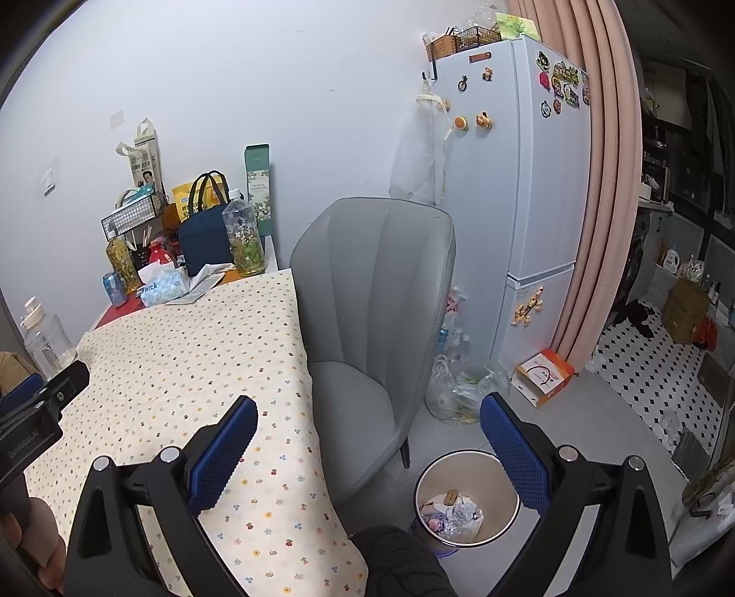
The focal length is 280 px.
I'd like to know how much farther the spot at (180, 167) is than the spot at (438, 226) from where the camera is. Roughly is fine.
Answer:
About 275mm further away.
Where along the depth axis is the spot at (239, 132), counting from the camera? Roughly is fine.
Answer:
Roughly 818mm from the viewpoint.
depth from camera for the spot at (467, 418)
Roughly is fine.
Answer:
It's 1066mm away.
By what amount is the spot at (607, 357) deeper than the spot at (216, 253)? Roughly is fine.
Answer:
By about 522mm.
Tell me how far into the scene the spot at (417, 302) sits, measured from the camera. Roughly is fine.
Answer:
538mm or so.
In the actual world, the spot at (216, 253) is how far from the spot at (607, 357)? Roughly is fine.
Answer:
Looks like 2012mm.
